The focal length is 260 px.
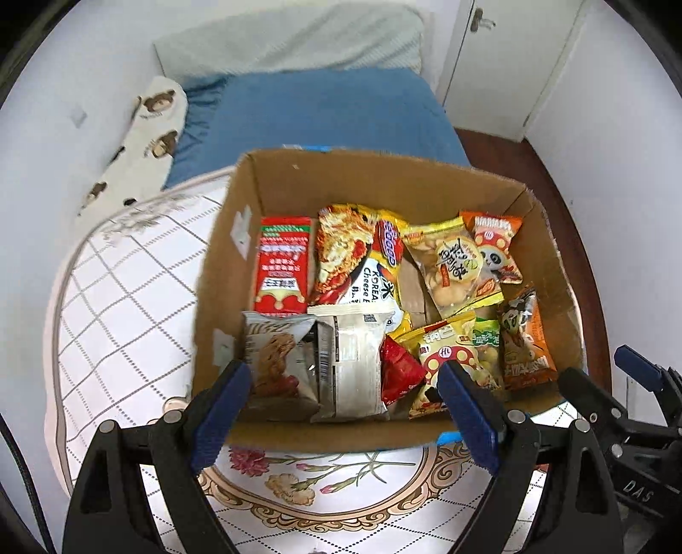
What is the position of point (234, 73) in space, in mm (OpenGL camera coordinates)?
(-575, 1157, -979)

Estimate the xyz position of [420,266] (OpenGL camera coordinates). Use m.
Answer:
(0.093, 0.022, -0.293)

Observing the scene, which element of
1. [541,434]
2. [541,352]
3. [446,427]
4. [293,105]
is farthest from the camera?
[293,105]

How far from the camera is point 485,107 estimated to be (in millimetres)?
1321

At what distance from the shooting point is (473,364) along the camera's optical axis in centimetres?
19.6

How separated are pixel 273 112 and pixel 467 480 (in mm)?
1229

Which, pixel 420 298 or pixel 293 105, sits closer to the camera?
pixel 420 298

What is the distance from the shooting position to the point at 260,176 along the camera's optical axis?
24.4cm

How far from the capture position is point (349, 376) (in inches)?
8.14

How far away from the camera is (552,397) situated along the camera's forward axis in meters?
0.177

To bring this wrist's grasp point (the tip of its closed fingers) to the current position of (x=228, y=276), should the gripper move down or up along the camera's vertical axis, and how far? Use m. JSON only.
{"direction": "up", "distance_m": 0.043}

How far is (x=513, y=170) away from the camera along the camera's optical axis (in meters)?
1.421

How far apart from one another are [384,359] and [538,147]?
2212mm

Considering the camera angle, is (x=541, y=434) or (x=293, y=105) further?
(x=293, y=105)

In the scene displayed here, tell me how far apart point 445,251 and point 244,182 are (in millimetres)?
216

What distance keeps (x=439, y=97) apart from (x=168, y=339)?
189.0cm

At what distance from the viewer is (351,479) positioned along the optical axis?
210mm

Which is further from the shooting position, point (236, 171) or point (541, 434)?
point (236, 171)

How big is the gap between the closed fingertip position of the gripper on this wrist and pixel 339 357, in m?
0.082

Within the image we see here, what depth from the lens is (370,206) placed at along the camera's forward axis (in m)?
0.291

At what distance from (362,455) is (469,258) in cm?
23.0

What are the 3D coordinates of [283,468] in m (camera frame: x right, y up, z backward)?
(-0.057, -0.181, -0.210)

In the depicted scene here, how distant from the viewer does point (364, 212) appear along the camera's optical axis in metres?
0.285

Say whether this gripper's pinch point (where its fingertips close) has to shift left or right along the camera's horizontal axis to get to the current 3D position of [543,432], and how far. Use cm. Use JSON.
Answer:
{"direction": "right", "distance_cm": 6.4}

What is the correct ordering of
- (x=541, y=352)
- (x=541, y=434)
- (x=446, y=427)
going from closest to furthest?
(x=541, y=434), (x=446, y=427), (x=541, y=352)

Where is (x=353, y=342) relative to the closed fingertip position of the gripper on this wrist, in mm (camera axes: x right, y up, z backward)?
(11, -12, -83)

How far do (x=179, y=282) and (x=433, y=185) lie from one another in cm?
30.3
